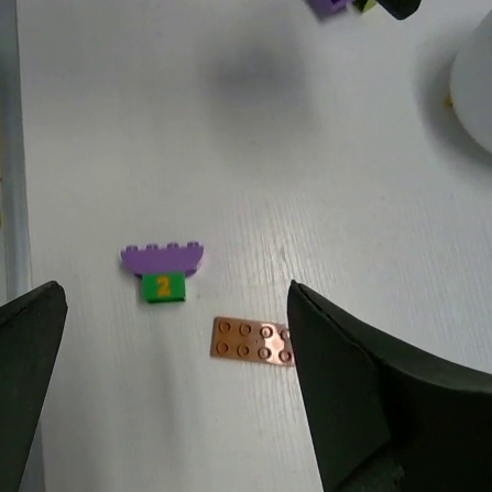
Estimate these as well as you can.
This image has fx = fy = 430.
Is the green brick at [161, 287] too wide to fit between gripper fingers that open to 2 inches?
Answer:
No.
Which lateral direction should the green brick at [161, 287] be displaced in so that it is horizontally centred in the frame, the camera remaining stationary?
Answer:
Right.
